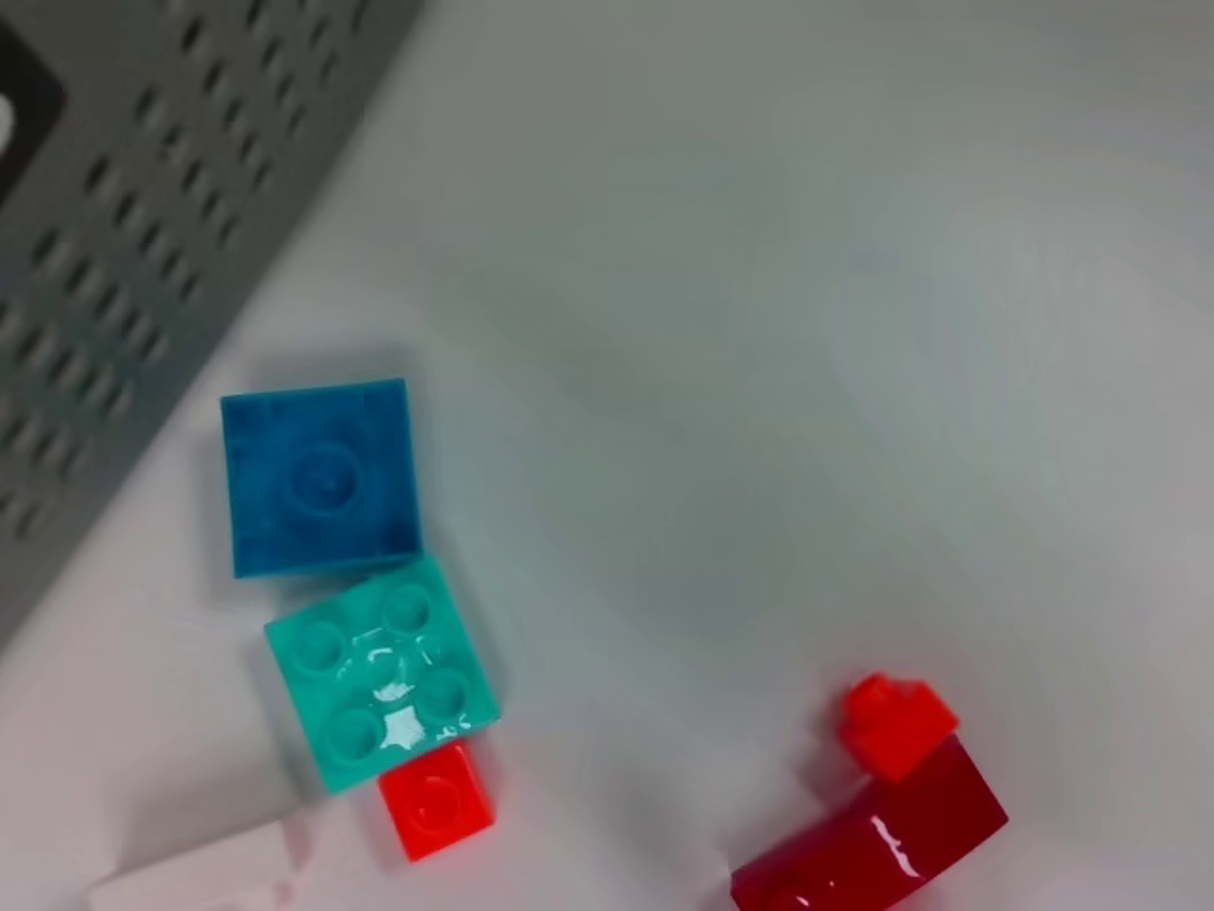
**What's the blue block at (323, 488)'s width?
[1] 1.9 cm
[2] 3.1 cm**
2

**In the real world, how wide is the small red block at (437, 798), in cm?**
1.6 cm.

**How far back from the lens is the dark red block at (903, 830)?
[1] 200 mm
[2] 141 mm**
1

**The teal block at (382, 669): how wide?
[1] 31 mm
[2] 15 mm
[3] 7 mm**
1

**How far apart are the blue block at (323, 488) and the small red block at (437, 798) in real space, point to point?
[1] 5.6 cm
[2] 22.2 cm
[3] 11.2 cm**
1

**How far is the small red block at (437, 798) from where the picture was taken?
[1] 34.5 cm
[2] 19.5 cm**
2

